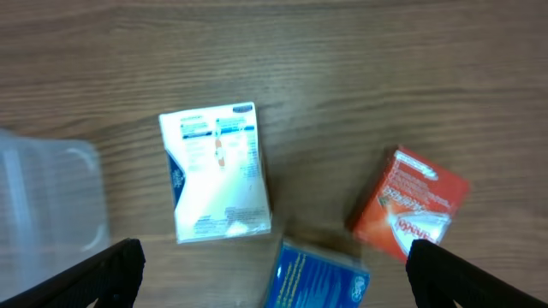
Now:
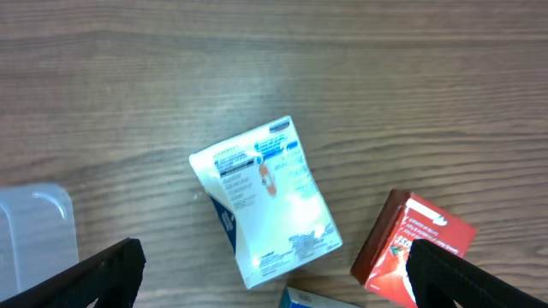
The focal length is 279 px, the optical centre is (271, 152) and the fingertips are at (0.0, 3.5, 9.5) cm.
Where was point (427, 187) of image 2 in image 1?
[423, 144]
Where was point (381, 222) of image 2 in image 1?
[373, 177]
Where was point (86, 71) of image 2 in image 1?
[107, 44]
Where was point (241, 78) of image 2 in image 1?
[238, 44]
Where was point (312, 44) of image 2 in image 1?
[304, 8]
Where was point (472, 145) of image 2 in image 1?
[472, 102]
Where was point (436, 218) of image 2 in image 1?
[427, 172]
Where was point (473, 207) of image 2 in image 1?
[473, 164]
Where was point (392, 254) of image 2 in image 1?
[380, 204]
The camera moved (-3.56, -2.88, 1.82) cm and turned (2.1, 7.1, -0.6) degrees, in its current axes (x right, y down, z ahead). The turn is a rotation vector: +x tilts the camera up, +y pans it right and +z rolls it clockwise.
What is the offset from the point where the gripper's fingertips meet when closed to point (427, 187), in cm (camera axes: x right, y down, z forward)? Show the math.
In image 1: (423, 144)
Lens distortion: small
With the camera's turn undone = (423, 144) rotated by (-2.1, -7.1, 0.6) degrees = (381, 156)
Disparity in x = 381 − 427 = -46 px
Pixels from centre = 381 − 271 = 110 px
Depth = (focal length × move right − pixels from centre × move ahead) ÷ disparity = (279 × (-3.56) − 110 × 1.82) ÷ (-46) = (-993.24 − 200.2) ÷ (-46) = -1193.44 ÷ (-46) = 25.9 cm
Right of the camera = (x − centre x) × depth ÷ focal length = (427 − 271) × 25.9 ÷ 279 = 14.5 cm
Down from the camera = (y − centre y) × depth ÷ focal length = (187 − 152) × 25.9 ÷ 279 = 3.2 cm
Offset = (right, down, depth) − fingertips = (14.5, 3.2, 25.9) − (0.0, 3.5, 9.5) = (14.5, -0.3, 16.4) cm
Between the fingers? no
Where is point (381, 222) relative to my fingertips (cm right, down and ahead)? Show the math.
In image 1: (373, 177)
Lens distortion: small
With the camera's turn undone = (373, 177) rotated by (-2.1, -7.1, 0.6) degrees = (335, 187)
Disparity in x = 335 − 381 = -46 px
Pixels from centre = 335 − 271 = 64 px
Depth = (focal length × move right − pixels from centre × move ahead) ÷ disparity = (279 × (-3.56) − 64 × 1.82) ÷ (-46) = (-993.24 − 116.48) ÷ (-46) = -1109.72 ÷ (-46) = 24.1 cm
Right of the camera = (x − centre x) × depth ÷ focal length = (381 − 271) × 24.1 ÷ 279 = 9.5 cm
Down from the camera = (y − centre y) × depth ÷ focal length = (222 − 152) × 24.1 ÷ 279 = 6.0 cm
Offset = (right, down, depth) − fingertips = (9.5, 6.0, 24.1) − (0.0, 3.5, 9.5) = (9.5, 2.5, 14.6) cm
Between the fingers? no
